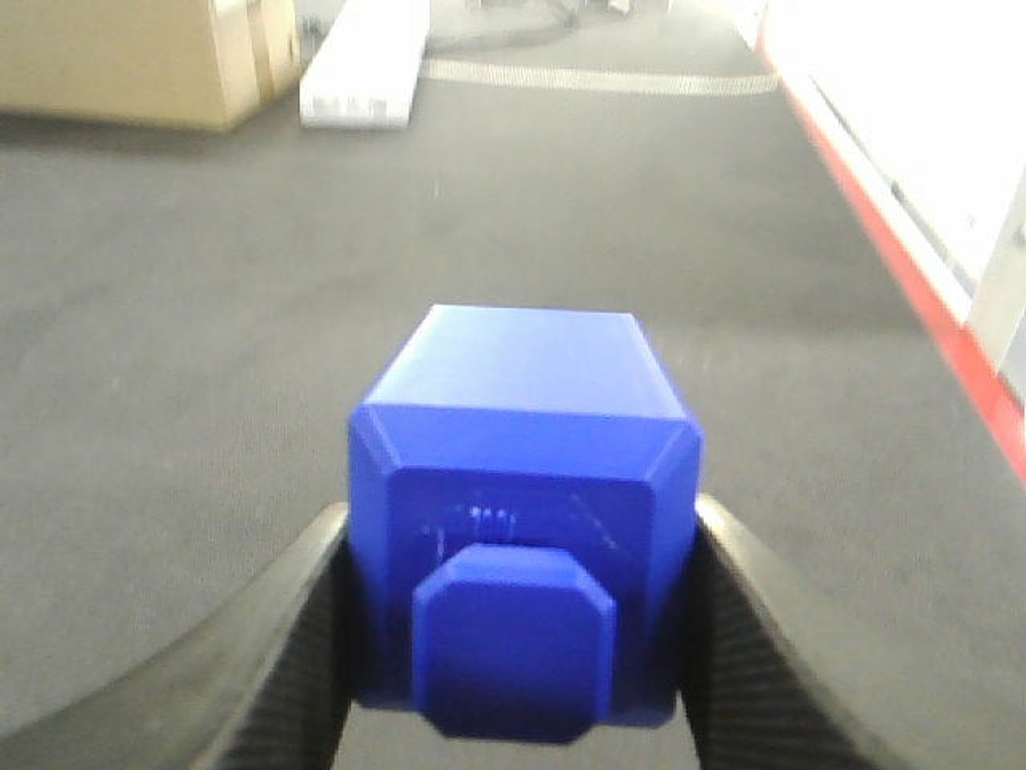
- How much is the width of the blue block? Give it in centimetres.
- 4.8 cm
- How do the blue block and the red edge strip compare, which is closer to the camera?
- The blue block
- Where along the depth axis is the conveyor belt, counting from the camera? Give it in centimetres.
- 65.1 cm
